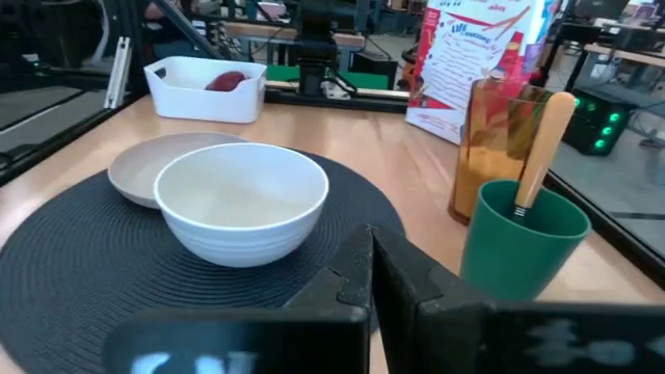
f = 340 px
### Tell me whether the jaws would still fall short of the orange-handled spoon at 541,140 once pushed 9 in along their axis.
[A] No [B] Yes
[A] No

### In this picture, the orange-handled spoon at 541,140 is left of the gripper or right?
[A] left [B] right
[B] right

